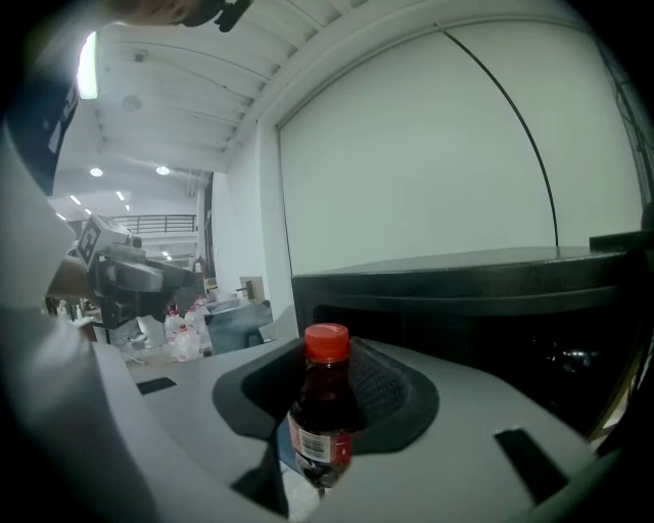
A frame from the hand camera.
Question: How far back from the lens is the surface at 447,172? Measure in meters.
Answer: Looks like 0.543m.

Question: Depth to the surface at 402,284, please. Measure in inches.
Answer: I'd estimate 4.0in.

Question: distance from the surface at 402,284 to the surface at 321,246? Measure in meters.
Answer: Estimated: 0.991m.

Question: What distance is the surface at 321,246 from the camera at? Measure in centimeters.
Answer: Maybe 108.0cm.

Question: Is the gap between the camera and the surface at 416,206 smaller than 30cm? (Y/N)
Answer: N

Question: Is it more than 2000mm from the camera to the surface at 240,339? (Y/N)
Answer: N

